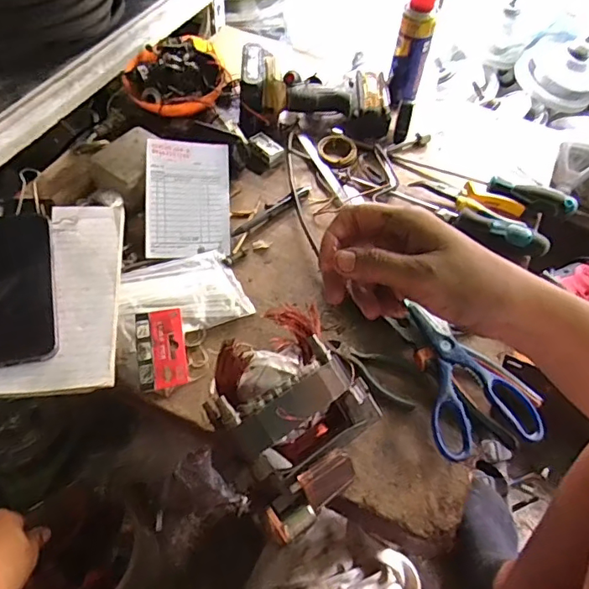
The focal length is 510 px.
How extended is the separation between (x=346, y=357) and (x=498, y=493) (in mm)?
393

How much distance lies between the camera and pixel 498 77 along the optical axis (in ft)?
3.104

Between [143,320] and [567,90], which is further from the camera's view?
[567,90]

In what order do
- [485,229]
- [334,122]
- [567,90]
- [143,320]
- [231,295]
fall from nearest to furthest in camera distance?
[143,320]
[231,295]
[485,229]
[334,122]
[567,90]

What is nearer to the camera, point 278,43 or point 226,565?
point 226,565

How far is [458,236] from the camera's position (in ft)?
0.955

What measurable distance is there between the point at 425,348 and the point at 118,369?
0.308m

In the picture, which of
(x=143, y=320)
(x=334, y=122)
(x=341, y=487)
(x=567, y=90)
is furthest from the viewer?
(x=567, y=90)

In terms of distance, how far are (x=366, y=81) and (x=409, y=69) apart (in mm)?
66

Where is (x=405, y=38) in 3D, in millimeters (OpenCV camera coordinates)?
(157, -361, 715)

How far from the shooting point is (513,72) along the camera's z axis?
0.902 meters

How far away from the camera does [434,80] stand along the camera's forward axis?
3.067 feet

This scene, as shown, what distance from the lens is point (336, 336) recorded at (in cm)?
56.0

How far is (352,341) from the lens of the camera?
0.554 metres

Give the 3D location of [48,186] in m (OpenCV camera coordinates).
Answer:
(-0.295, -0.129, 0.607)

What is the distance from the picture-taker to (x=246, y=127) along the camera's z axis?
722mm

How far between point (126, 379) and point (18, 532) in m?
0.160

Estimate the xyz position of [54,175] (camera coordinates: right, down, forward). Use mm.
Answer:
(-288, -143, 609)

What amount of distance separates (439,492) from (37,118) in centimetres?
63.0

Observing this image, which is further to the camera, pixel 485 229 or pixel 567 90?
pixel 567 90

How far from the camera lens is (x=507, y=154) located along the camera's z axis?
2.477 ft

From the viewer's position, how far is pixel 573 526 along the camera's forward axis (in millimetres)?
447

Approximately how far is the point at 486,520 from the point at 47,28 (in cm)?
87.9
